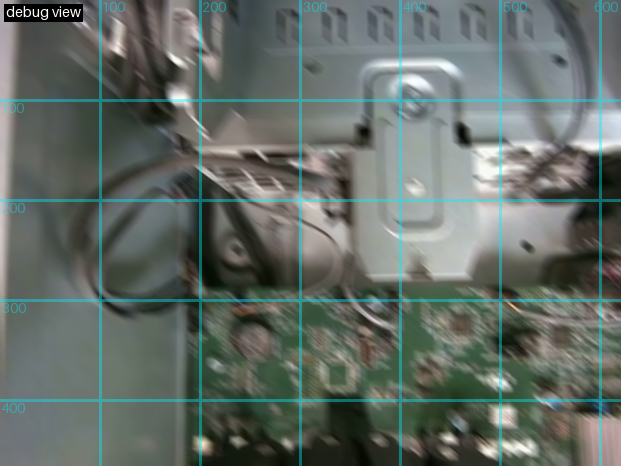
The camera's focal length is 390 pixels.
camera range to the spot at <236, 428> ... 224 mm
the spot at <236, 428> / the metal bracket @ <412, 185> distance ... 173 mm
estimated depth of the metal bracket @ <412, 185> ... 151 mm
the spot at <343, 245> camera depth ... 245 mm
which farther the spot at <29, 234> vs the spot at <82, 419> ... the spot at <82, 419>
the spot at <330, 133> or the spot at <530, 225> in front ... the spot at <330, 133>
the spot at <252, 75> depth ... 156 mm
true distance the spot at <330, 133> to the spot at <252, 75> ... 40 mm
